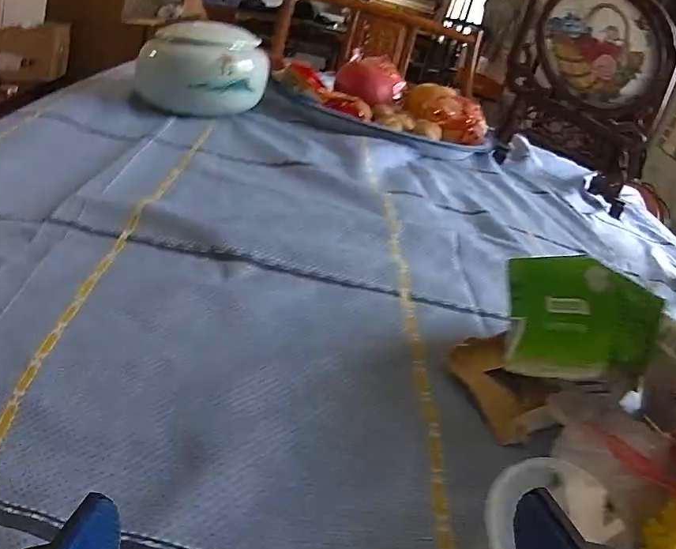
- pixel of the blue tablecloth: (175, 359)
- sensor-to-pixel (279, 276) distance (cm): 25.2
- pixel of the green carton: (578, 320)
